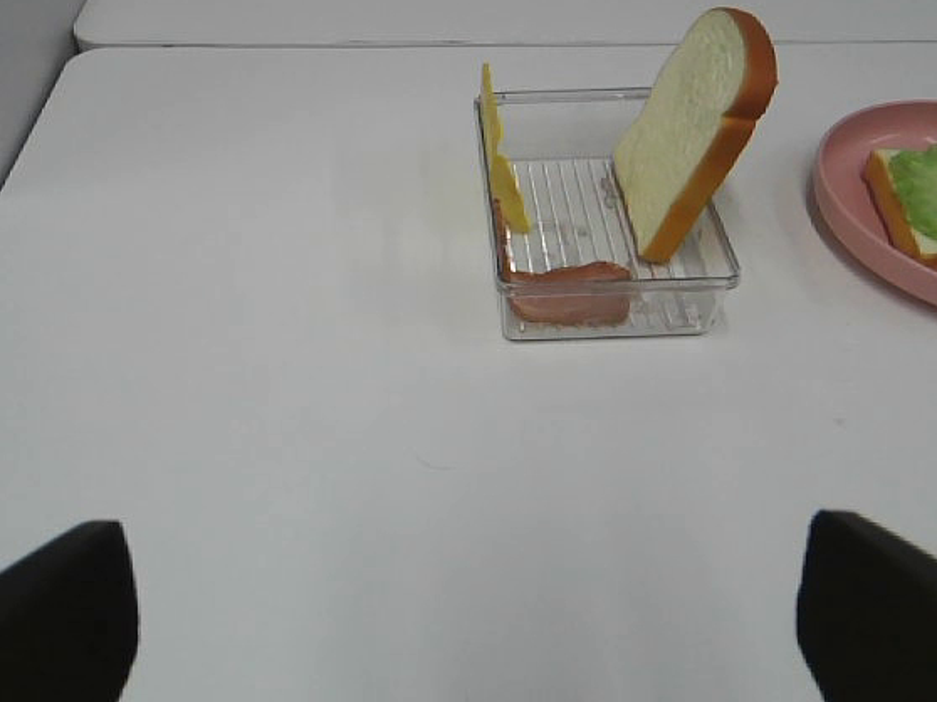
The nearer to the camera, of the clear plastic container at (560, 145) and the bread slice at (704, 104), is the bread slice.
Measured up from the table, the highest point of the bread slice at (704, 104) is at 13.0 cm.
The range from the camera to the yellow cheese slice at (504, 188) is 52.8 cm.
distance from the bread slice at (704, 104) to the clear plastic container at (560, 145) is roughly 13.6 cm
